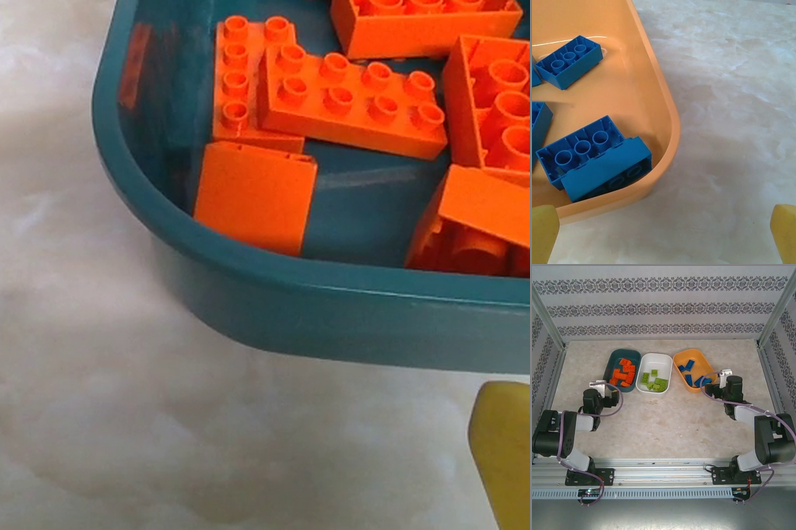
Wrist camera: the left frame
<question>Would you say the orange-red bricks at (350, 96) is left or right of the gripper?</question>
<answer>Hmm, right.</answer>
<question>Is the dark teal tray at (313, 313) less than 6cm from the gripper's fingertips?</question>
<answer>yes</answer>
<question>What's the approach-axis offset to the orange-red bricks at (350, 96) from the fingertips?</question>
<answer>4.3in along the approach axis.</answer>
